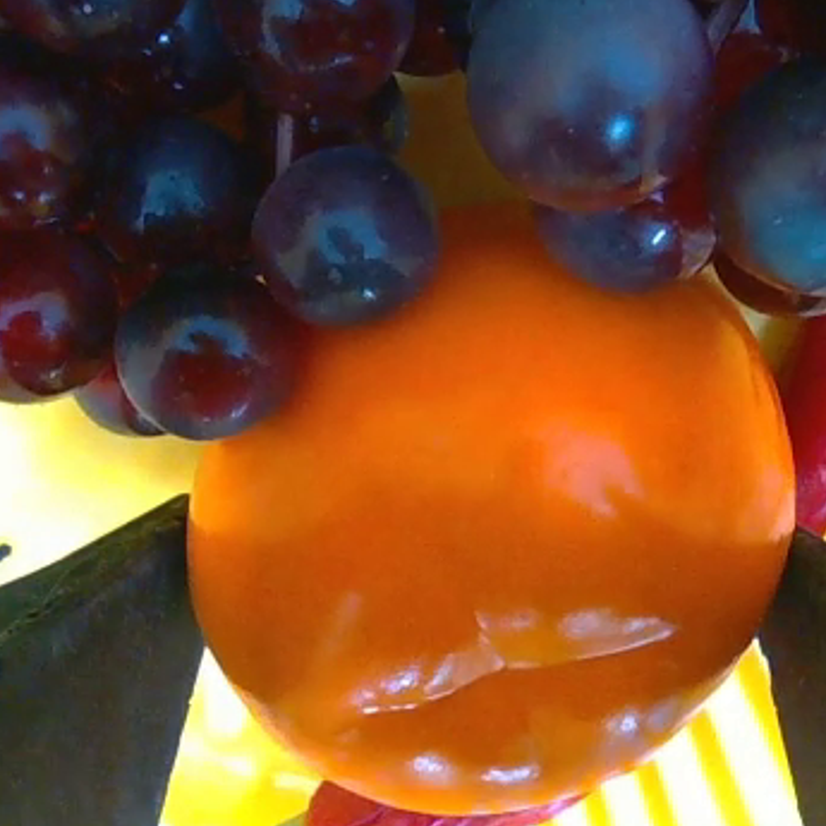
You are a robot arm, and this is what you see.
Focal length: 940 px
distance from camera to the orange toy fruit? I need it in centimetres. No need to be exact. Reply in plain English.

About 10 cm from the camera.

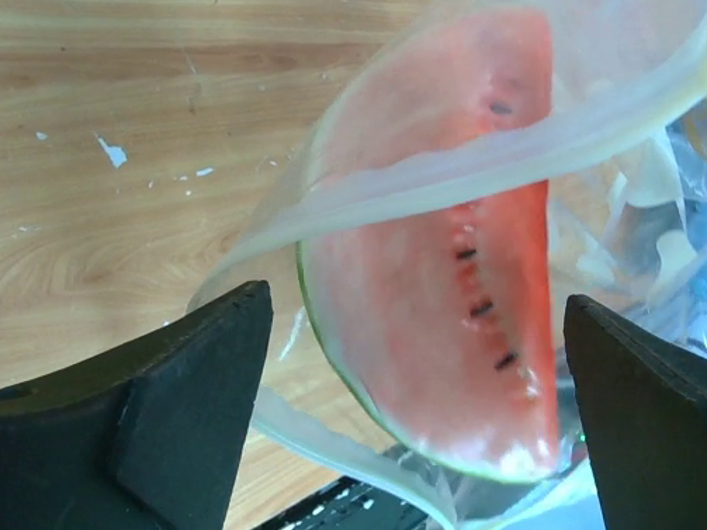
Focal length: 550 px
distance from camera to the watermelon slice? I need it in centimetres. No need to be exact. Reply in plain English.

About 16 cm from the camera.

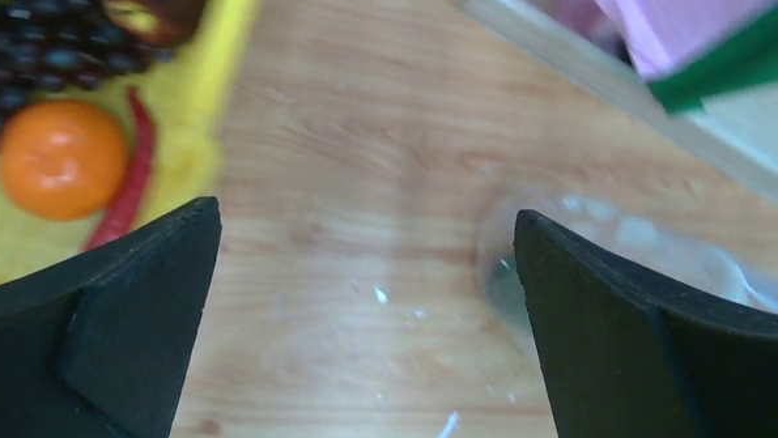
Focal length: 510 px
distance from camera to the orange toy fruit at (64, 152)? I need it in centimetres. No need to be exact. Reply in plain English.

About 34 cm from the camera.

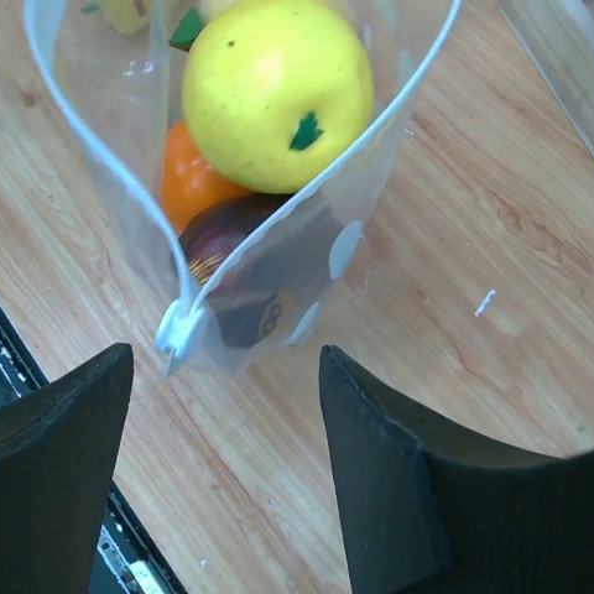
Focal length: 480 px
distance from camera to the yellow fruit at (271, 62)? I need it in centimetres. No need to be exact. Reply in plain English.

About 17 cm from the camera.

